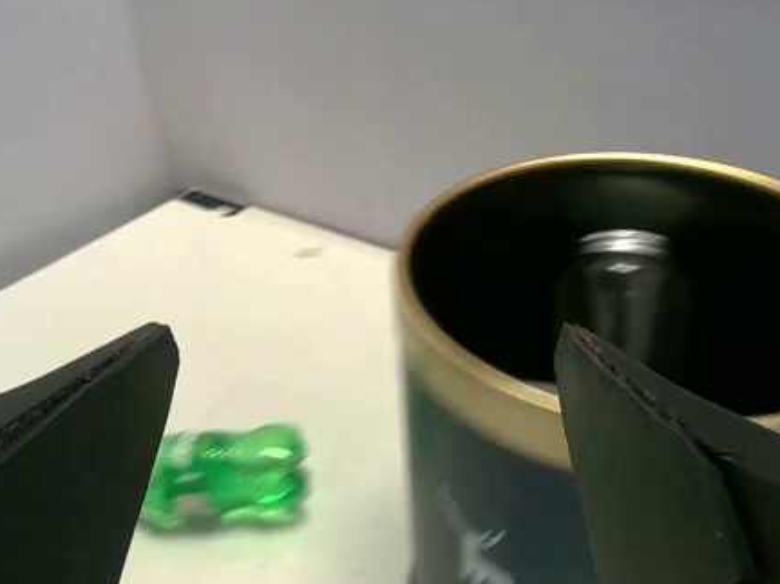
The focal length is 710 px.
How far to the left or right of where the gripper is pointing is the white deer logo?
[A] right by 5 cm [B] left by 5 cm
[A]
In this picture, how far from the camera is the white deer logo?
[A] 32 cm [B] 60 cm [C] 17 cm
[A]
